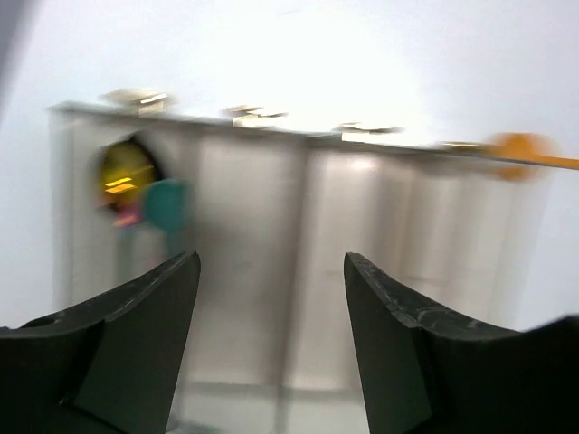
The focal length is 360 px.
I want to know how far the point at (223, 271) is from the camera. [m] Just the number.
Answer: 0.305
Would the point at (258, 381) be farther from the viewpoint than the point at (146, 387)?
Answer: yes
How far away does the point at (393, 140) sit from the point where this was shot? [m] Just the number.
Answer: 0.306
Could you work out the distance between the point at (393, 140) and the point at (556, 153)? [m] Just the number.
Answer: 0.164
